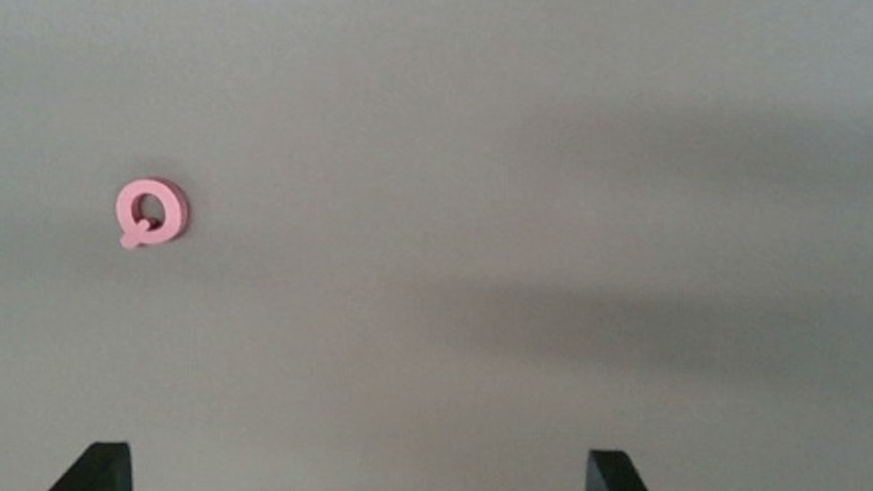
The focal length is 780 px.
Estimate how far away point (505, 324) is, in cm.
36.4
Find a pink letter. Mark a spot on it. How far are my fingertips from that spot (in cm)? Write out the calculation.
Where the fingertips would meet: at (360, 486), depth ≈ 16.4 cm
Pink letter: at (150, 216), depth ≈ 37.2 cm
Ahead = object depth − fingertip depth = 37.2 − 16.4 = 20.8 cm
Right of the fingertips ≈ -11.4 cm
Down from the fingertips ≈ -5.1 cm
Total distance = √(ahead² + right² + down²) = √(20.8² + (-11.4)² + (-5.1)²) = 24.3 cm
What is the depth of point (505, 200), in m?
0.350
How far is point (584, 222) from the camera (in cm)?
34.8
